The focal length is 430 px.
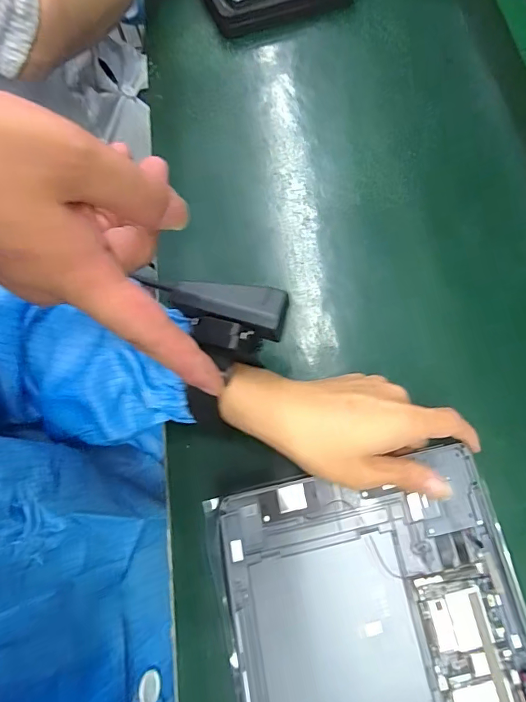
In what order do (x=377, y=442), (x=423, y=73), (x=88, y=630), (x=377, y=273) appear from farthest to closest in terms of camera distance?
(x=423, y=73)
(x=377, y=273)
(x=88, y=630)
(x=377, y=442)

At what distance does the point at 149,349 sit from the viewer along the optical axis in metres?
0.203

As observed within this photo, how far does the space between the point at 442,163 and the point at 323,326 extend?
0.641 feet

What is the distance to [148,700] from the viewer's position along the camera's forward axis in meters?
0.310

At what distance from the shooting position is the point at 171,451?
0.329 metres

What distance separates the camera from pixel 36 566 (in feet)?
0.812

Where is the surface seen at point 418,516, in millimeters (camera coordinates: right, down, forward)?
(100, 104, 275)

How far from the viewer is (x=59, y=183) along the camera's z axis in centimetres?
16.3

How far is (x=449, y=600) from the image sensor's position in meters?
0.261

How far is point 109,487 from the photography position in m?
0.317

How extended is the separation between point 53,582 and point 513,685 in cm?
26.1

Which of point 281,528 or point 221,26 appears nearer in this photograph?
point 281,528

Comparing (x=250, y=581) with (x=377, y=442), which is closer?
(x=377, y=442)

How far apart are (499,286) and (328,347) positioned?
0.152 metres

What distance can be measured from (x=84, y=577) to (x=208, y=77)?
0.439 meters

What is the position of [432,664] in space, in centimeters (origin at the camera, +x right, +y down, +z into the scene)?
(9.9, 17.8, 25.5)

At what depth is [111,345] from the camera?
25.9cm

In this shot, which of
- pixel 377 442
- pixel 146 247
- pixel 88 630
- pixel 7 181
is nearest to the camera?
pixel 7 181

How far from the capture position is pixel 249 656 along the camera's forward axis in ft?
0.876

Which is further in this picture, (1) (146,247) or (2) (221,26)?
(2) (221,26)

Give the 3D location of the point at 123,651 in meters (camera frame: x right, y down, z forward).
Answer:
(-0.083, 0.184, 0.298)

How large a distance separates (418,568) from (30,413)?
26.3 centimetres

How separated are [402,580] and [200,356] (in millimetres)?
187
